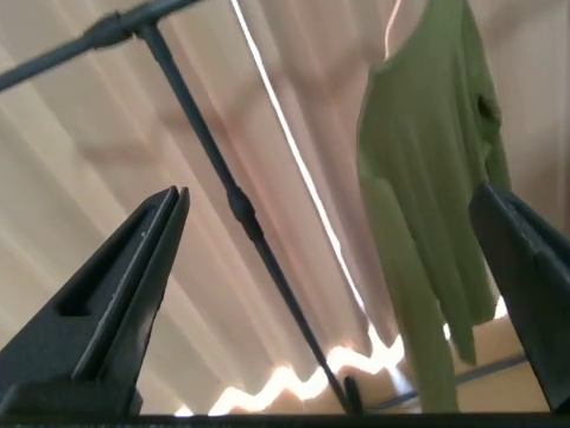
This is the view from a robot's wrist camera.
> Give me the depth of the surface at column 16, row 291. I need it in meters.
About 0.837 meters.
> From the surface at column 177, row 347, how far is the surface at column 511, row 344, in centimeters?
About 95.5 centimeters.
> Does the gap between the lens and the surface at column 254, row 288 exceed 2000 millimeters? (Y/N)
N.
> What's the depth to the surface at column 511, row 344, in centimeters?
About 109.6 centimeters.
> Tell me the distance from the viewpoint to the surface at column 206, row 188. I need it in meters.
About 0.802 meters.
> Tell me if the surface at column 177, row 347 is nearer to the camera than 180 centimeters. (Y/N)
Y.
